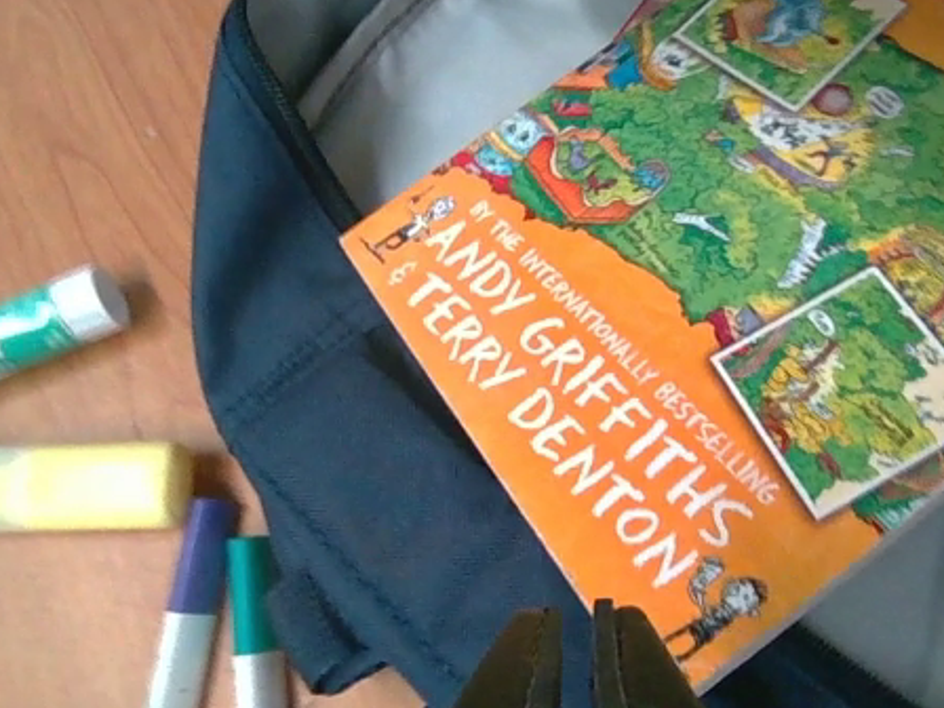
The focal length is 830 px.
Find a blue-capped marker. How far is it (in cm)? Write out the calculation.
Position in the image: (194, 622)
Endpoints: (152, 679), (203, 690)
Size in pixels = √((203 − 152)² + (690 − 679)²) = 52 px
Physical size ≈ 1.3 cm
Distance from the camera = focal length × physical size / size in pixels = 830 × 1.3 / 52 = 20.8 cm
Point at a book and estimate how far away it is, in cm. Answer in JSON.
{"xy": [753, 287], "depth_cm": 17.0}
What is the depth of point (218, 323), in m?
0.208
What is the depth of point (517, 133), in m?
0.200
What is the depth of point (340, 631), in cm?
19.4
